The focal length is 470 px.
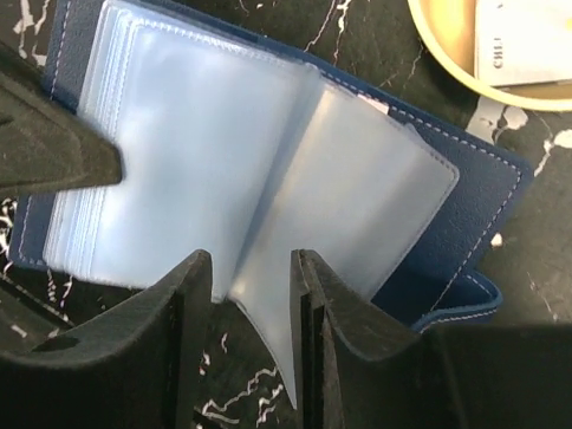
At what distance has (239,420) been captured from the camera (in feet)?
0.743

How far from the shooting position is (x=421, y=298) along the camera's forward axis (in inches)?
5.95

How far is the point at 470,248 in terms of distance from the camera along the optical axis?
144 mm

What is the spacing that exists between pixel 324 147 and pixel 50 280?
18.5 cm

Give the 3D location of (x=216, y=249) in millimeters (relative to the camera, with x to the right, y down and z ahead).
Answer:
(-24, 12, 162)

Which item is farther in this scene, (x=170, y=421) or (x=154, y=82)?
(x=154, y=82)

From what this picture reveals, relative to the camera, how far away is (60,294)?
9.75 inches

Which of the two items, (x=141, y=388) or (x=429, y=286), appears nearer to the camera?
(x=141, y=388)

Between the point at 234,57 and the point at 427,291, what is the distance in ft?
0.308

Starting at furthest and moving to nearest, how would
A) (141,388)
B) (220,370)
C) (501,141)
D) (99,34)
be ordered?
(220,370) > (501,141) > (99,34) > (141,388)

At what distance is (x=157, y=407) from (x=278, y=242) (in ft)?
0.296

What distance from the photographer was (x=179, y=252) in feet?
0.534

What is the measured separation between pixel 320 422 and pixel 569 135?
5.12 inches

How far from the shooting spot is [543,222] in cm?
16.1

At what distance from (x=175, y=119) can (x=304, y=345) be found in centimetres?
7.9

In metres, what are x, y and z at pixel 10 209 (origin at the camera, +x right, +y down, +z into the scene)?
(-0.149, -0.003, 0.246)

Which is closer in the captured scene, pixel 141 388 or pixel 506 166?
pixel 141 388

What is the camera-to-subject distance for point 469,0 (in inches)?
5.70

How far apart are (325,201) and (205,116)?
0.045 meters

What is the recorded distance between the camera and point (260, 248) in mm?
161

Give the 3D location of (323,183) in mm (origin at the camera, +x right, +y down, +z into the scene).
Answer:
(11, -9, 142)

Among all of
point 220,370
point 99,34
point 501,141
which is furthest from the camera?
point 220,370

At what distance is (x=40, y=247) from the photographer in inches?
6.22
